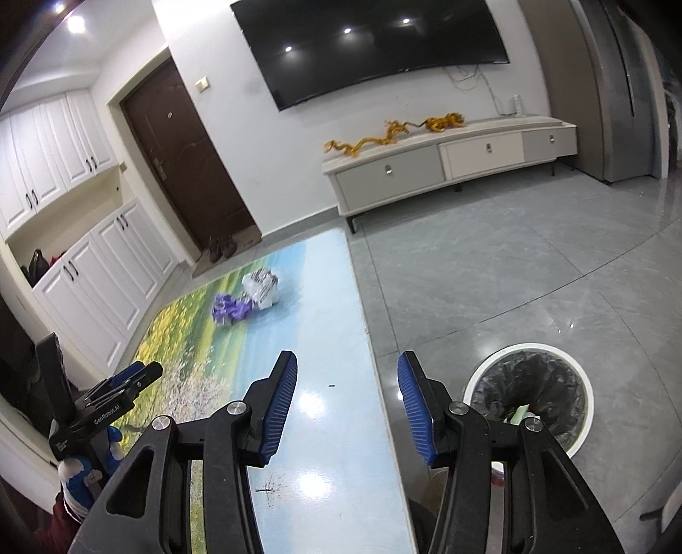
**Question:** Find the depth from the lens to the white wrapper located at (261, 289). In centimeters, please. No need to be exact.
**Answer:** 41 centimeters

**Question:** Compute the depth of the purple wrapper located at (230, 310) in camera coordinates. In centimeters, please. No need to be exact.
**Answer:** 42 centimeters

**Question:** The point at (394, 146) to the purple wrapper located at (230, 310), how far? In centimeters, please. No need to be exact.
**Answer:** 126 centimeters

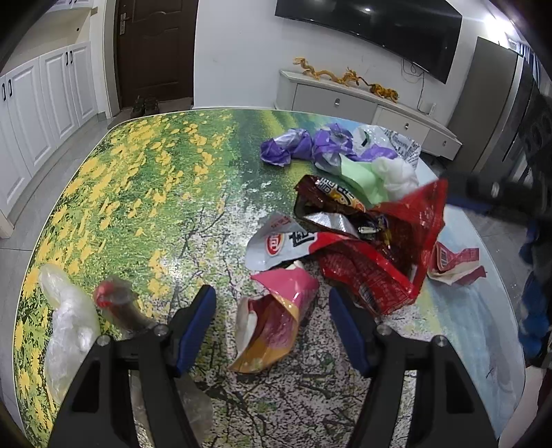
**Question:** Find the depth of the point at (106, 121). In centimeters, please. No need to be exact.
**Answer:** 134 centimeters

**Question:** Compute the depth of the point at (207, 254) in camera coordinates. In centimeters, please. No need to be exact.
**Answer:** 15 centimeters

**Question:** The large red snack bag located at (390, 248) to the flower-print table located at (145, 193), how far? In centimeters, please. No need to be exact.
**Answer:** 21 centimeters

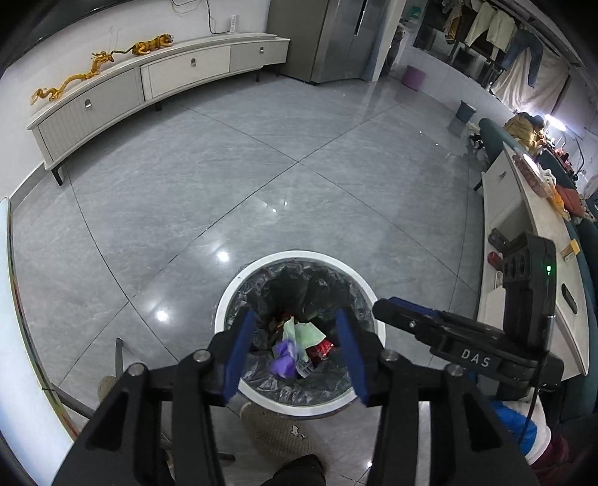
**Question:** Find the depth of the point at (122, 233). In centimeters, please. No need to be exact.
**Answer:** 60 centimeters

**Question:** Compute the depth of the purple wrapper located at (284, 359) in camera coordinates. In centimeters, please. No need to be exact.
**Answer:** 35 centimeters

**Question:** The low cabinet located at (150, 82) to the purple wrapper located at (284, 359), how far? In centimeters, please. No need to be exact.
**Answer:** 137 centimeters

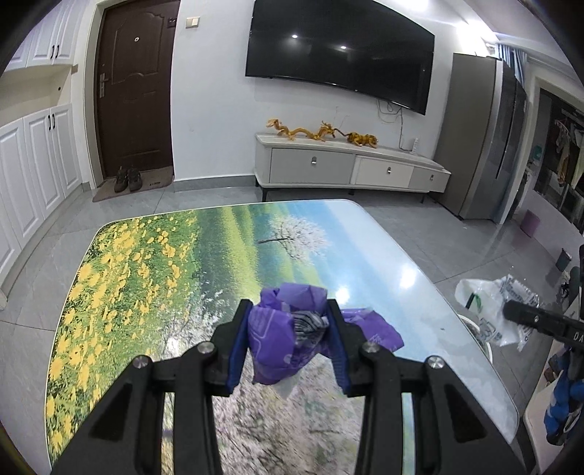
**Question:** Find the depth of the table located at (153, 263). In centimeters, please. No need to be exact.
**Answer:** 30 centimeters

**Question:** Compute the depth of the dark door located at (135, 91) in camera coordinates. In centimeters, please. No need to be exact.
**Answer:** 133 centimeters

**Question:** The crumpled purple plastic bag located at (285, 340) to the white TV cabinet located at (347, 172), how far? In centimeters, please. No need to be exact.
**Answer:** 154 centimeters

